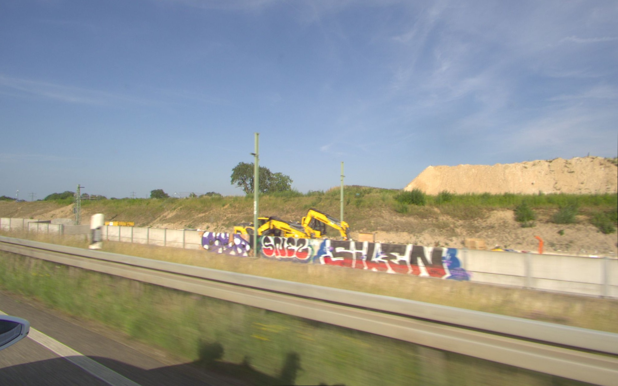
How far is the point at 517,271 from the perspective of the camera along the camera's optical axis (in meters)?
13.9

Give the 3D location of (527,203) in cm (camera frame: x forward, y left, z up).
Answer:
(3964, -2731, -56)

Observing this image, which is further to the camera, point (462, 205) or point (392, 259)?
point (462, 205)

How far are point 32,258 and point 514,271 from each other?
16627 millimetres

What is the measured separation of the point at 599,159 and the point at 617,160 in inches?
90.6

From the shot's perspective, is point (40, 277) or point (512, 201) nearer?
point (40, 277)

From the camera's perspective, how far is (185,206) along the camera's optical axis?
66339 millimetres

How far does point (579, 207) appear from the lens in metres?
37.8

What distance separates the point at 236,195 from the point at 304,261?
54429 mm

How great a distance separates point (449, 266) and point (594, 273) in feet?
17.4

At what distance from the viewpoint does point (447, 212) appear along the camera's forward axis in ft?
144

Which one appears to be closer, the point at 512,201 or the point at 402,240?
the point at 402,240

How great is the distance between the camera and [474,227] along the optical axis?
3932 centimetres

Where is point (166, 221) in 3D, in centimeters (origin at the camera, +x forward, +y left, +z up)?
(6186, 2789, -427)

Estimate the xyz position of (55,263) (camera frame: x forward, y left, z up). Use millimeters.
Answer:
(5824, 4680, -1151)

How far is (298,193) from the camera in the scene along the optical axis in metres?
54.4

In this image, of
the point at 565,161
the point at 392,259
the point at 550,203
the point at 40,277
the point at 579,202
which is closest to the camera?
the point at 40,277

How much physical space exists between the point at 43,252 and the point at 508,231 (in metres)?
42.1

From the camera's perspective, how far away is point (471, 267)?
1482 centimetres

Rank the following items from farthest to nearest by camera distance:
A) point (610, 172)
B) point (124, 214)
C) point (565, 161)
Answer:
point (124, 214) → point (565, 161) → point (610, 172)

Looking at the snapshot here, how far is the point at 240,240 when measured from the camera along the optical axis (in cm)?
2222

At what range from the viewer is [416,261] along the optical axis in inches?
636

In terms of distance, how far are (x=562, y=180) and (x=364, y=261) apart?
164 feet
